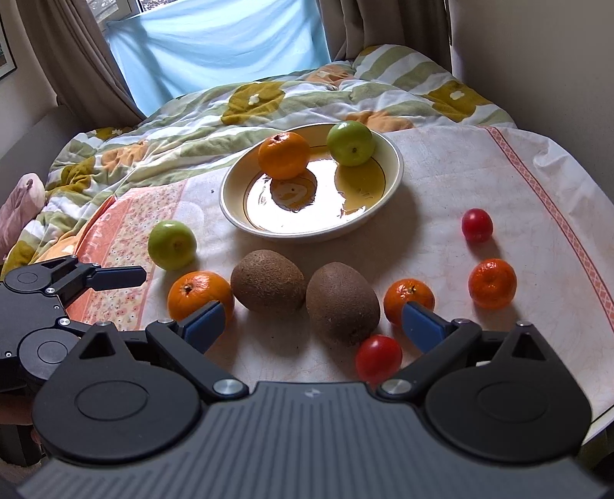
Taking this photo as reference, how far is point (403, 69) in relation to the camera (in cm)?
91.5

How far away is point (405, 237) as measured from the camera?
25.8cm

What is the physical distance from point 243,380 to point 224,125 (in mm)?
932

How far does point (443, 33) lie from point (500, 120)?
0.827 m

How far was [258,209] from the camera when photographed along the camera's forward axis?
0.317 metres

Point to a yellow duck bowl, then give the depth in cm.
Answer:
(395, 169), 27.9 cm

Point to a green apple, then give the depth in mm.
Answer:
(172, 245), 265 mm

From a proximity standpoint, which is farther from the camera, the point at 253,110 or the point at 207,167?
the point at 253,110

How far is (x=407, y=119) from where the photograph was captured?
2.286 ft

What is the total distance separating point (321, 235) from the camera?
0.237 metres

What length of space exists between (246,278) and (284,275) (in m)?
0.030

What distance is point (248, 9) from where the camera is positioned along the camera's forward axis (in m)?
1.107

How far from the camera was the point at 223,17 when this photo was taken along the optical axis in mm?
1117

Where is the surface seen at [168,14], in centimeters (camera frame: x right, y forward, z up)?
(-76.0, 103.9, 118.6)

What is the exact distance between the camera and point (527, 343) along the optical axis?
6.8 centimetres

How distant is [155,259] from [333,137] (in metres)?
0.236

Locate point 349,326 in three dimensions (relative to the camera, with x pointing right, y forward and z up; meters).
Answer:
(0.026, 0.185, -0.060)

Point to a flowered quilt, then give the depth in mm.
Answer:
[269, 100], 904 mm

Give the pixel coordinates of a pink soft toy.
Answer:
(19,204)

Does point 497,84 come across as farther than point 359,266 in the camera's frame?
Yes

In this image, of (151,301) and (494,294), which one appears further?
(151,301)
